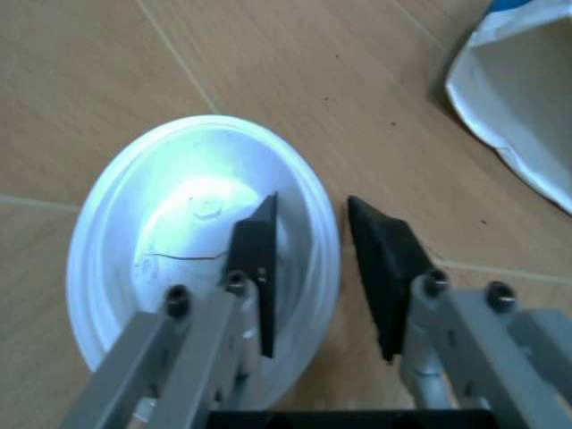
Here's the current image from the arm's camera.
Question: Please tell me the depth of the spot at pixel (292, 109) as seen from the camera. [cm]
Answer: 18.9 centimetres

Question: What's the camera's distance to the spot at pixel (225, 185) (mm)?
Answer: 169 millimetres

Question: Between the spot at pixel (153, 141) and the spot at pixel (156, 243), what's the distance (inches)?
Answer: 1.6 inches

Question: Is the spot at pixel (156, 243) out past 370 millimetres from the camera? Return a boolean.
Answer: false

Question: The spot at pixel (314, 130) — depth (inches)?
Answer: 7.3 inches

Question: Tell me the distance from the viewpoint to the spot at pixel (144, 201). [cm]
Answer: 15.4 centimetres

